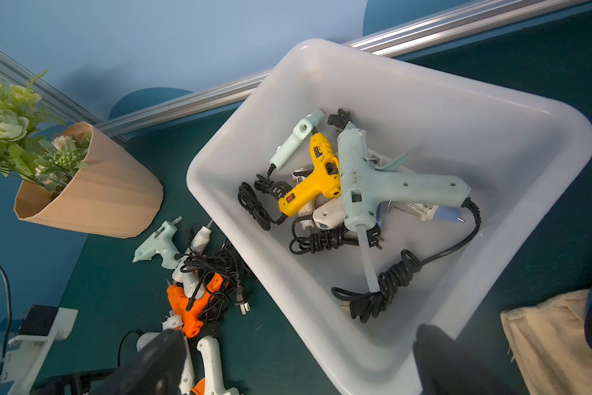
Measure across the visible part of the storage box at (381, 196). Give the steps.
Actual size ~ 38.8 cm
Opposite edges: (247, 99), (495, 279)
Size in pixels = sqrt((495 - 247)**2 + (279 - 99)**2) = 306 px
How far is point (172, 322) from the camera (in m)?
0.404
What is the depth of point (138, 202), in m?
0.513
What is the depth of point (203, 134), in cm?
63.0
